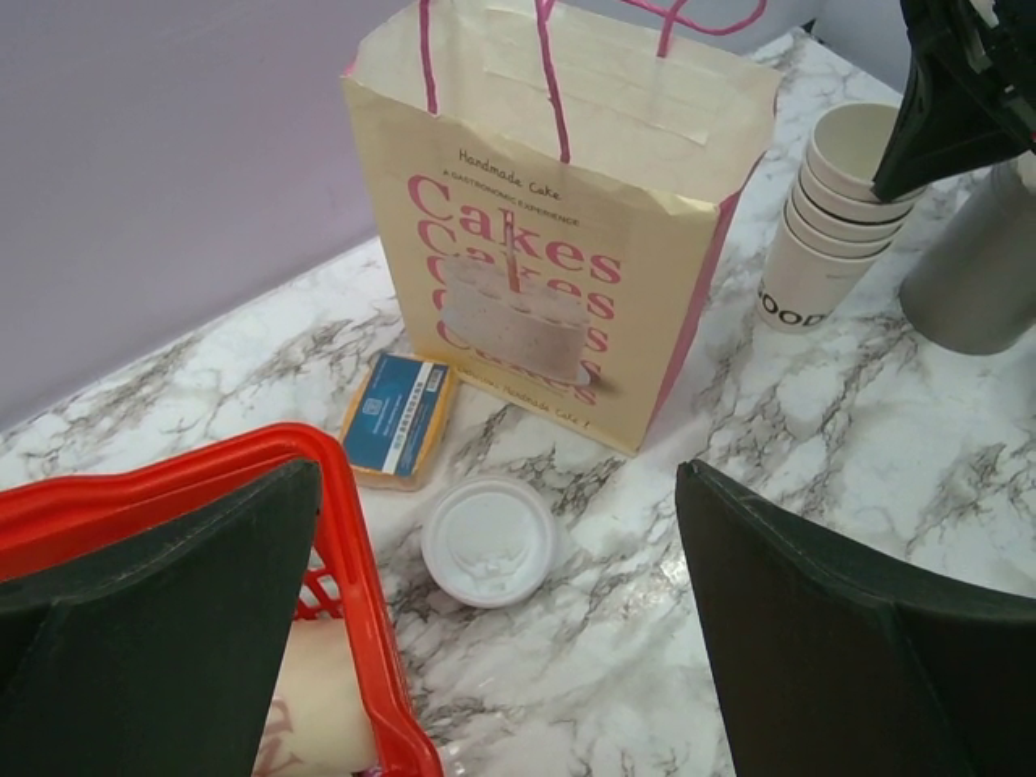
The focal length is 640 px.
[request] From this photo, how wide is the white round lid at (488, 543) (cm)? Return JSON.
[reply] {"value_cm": 9.2}
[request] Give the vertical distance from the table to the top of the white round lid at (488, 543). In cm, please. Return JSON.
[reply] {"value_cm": 4.1}
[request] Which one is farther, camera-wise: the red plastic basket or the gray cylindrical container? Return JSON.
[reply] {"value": "gray cylindrical container"}
